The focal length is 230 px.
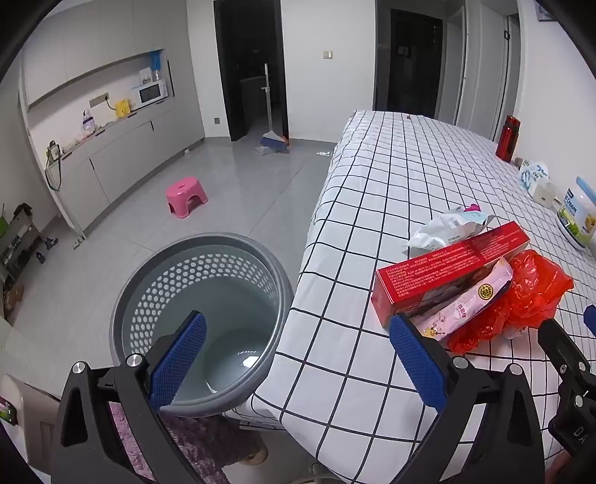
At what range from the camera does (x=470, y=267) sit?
0.166 meters

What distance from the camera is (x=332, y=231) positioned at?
29.5 centimetres

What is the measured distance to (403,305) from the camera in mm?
170

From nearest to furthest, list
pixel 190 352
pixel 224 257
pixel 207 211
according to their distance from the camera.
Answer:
pixel 190 352 → pixel 224 257 → pixel 207 211

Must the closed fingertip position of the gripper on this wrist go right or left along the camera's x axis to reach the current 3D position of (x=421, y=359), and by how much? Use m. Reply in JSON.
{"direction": "right", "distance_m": 0.048}

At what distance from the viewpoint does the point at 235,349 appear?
1.375ft

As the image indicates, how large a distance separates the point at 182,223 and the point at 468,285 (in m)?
1.688

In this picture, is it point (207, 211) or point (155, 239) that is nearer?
point (155, 239)

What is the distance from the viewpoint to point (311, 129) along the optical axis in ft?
7.427

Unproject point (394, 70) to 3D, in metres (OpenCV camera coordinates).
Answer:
(1.391, -2.613, 2.352)

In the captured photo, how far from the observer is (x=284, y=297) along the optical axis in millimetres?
249

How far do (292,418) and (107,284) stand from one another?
5.332 ft

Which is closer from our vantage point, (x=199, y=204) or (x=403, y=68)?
(x=199, y=204)

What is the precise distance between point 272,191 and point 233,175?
1.652 ft

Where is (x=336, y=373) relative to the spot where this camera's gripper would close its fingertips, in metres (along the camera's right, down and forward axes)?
(0.032, 0.072, 0.043)

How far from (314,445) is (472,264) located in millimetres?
208

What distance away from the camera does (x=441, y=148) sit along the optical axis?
539mm

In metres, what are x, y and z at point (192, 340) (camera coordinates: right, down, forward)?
(-0.049, 0.042, 0.091)

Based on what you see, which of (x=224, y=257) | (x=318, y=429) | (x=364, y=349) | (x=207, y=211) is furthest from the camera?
(x=207, y=211)

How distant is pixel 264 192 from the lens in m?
1.732

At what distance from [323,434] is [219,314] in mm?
329

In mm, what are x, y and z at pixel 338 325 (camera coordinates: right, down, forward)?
(37, 72, 206)

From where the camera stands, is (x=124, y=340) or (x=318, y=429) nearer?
(x=318, y=429)

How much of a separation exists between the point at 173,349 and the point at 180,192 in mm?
1692

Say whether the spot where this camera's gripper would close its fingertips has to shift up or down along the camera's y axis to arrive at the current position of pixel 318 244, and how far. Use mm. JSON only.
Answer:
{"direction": "up", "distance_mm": 41}

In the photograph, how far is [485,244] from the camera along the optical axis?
17.7 centimetres

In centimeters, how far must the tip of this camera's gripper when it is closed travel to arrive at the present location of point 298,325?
8.5
